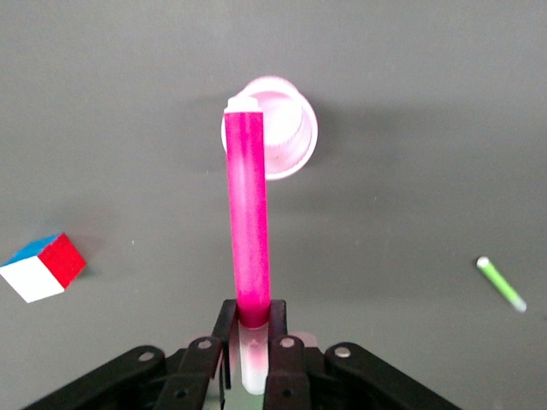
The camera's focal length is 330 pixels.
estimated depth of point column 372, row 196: 448 mm
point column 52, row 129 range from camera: 400 mm
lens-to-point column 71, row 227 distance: 462 mm
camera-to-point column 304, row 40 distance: 361 mm
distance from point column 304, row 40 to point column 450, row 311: 475 mm
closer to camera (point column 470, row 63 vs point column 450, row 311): point column 470, row 63
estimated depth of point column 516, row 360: 599 mm
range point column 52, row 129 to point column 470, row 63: 500 mm
